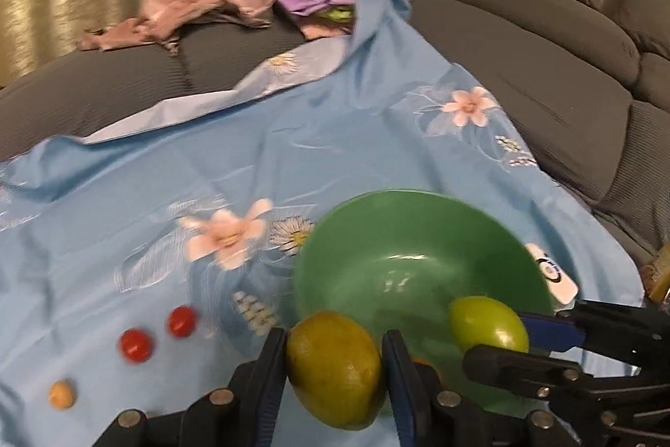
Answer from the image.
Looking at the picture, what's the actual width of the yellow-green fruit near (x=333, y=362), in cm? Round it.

around 3 cm

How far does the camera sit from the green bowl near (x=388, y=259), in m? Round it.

around 0.31 m

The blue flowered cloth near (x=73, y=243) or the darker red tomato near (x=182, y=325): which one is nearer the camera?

the darker red tomato

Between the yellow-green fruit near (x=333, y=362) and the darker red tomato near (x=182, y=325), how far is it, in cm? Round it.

around 19 cm

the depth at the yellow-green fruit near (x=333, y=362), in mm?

around 97 mm

